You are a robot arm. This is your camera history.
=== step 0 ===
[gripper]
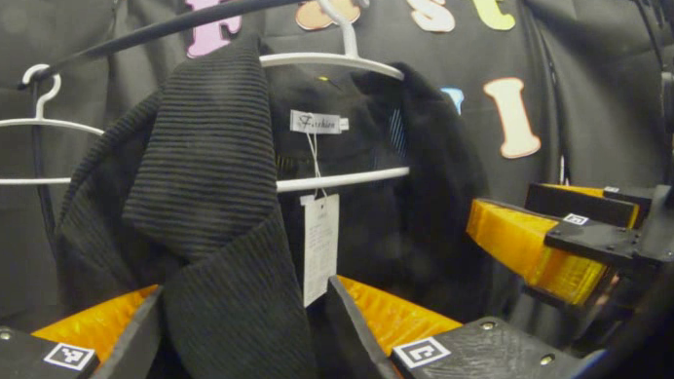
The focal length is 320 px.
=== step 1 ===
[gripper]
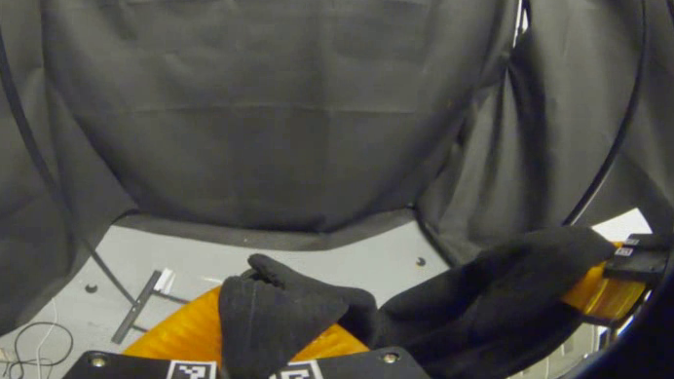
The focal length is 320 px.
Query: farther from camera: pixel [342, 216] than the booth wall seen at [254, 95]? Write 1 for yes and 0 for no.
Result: 1
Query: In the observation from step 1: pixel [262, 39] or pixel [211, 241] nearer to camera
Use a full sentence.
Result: Between pixel [262, 39] and pixel [211, 241], the lens is nearest to pixel [262, 39].
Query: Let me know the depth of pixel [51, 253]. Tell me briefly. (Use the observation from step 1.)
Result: Measured from the camera, pixel [51, 253] is 788 mm away.
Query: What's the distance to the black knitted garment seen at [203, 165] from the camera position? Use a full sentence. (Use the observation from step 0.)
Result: The range from the camera to the black knitted garment seen at [203, 165] is 119 mm.
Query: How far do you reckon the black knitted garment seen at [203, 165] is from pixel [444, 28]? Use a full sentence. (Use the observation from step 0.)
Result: Taking depth into account, the black knitted garment seen at [203, 165] and pixel [444, 28] are 1085 mm apart.
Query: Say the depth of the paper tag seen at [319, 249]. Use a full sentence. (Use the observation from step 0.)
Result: The camera's distance to the paper tag seen at [319, 249] comes out to 231 mm.
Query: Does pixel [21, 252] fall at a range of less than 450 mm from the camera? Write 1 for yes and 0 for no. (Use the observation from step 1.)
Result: 0
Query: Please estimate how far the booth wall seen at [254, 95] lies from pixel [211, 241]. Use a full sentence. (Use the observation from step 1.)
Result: The actual distance between the booth wall seen at [254, 95] and pixel [211, 241] is close to 680 mm.
